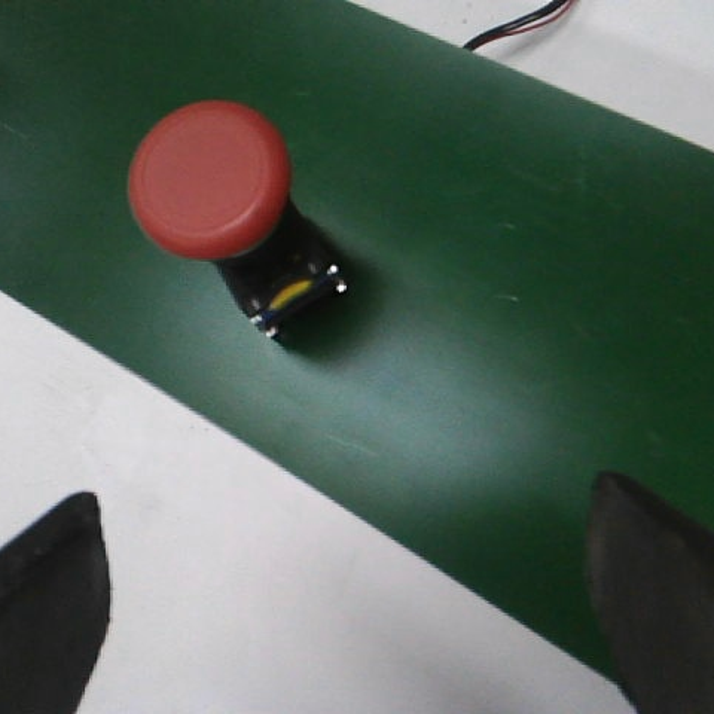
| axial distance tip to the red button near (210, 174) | 2.5 inches. |
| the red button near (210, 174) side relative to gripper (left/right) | Left. |
